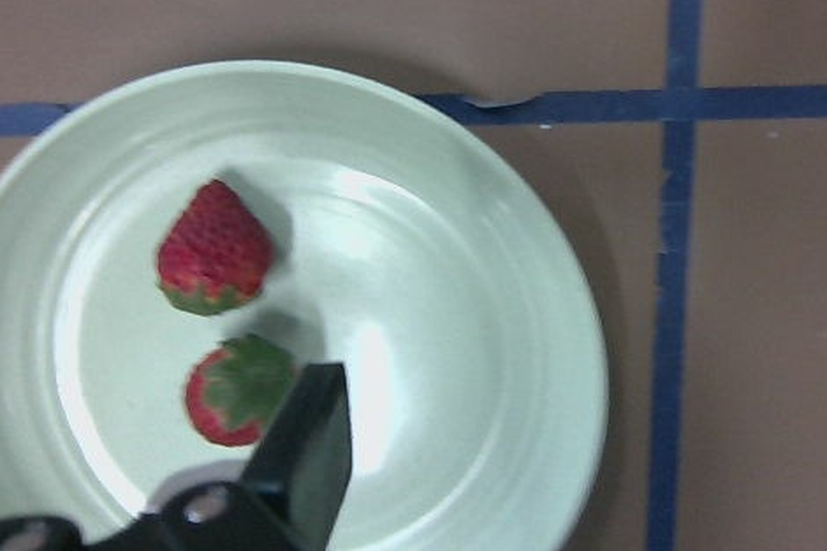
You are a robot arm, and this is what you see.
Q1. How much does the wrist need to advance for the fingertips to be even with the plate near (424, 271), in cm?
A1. 9.0 centimeters.

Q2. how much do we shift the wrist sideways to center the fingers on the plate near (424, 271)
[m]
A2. Left by 0.047 meters.

